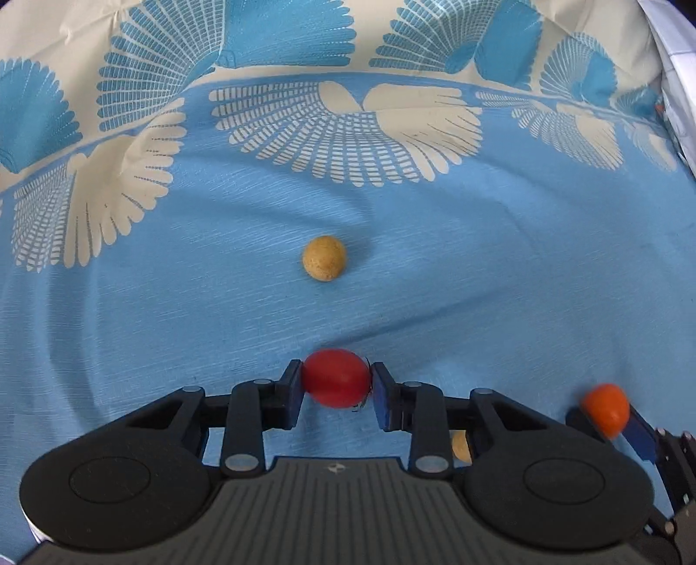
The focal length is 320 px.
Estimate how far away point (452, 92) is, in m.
0.295
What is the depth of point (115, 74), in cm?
20.4
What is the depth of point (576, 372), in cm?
16.4
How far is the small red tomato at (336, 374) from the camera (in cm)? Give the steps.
Physical size ≈ 2.6 cm
Endpoints: (336, 349), (336, 407)
Apparent size = 407 - 349 = 58 px
Depth = focal length · physical size / apparent size = 320 · 2.6 / 58 = 14.3 cm
